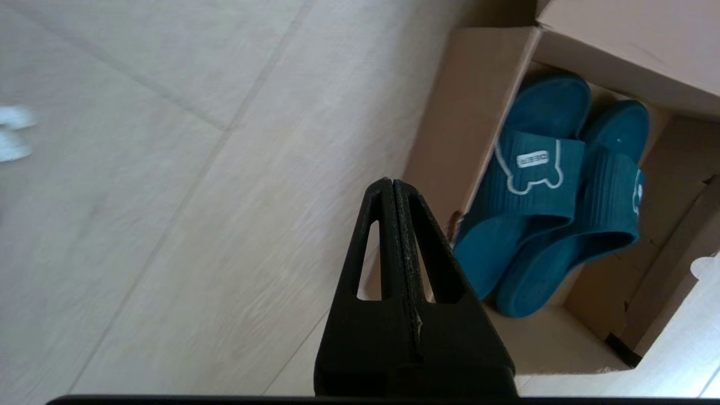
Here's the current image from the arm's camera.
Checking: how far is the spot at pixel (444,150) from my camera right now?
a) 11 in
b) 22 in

a

